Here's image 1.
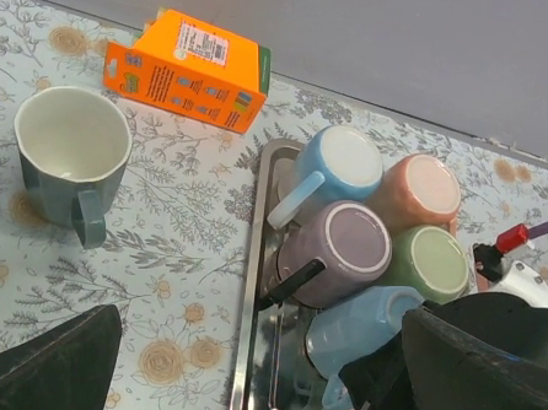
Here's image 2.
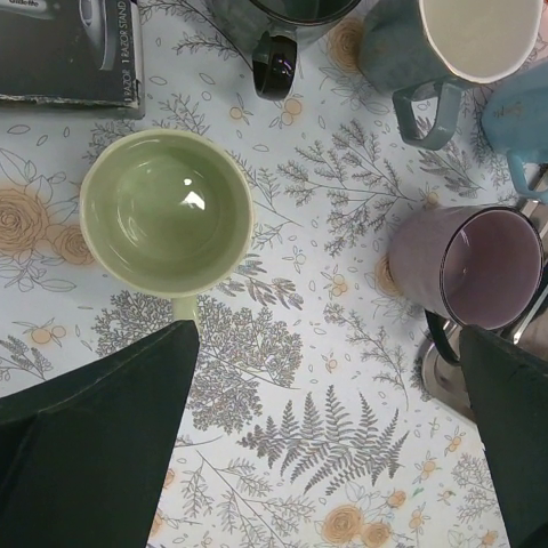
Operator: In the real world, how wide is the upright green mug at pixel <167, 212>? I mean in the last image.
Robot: Around 0.086 m across.
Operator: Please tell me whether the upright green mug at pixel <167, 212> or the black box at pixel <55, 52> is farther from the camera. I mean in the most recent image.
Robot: The upright green mug is the farther one.
